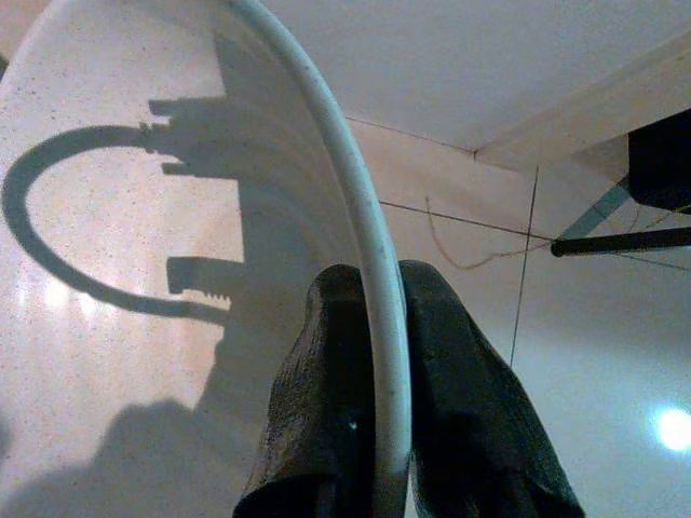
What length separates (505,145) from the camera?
0.767 m

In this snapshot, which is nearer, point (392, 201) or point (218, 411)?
point (218, 411)

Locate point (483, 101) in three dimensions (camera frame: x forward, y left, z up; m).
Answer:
(0.663, -0.210, 0.229)

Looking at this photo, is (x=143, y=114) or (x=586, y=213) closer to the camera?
(x=143, y=114)

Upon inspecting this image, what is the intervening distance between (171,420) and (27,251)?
6.9 cm

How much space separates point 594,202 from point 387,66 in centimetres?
49.5

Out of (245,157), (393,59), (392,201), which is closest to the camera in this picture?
(245,157)

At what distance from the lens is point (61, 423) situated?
0.441ft

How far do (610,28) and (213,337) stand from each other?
0.503 metres

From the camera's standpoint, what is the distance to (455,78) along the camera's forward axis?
0.596m

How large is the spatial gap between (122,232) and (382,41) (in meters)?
0.486

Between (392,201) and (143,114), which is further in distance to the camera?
(392,201)

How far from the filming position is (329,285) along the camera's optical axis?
0.255ft

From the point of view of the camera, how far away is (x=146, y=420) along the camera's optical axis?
13.8cm

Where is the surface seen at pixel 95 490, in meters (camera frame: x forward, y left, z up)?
(0.129, 0.074, -0.071)

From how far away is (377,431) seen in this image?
0.059 m

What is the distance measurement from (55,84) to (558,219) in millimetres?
829

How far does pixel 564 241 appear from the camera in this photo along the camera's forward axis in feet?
2.615

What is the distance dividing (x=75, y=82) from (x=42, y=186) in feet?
0.112

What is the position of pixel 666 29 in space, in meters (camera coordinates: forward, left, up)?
(0.429, -0.315, 0.218)

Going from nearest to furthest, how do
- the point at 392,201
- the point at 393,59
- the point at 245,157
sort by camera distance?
the point at 245,157, the point at 393,59, the point at 392,201

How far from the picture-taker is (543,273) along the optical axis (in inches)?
31.16

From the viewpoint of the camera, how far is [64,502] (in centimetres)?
12.6
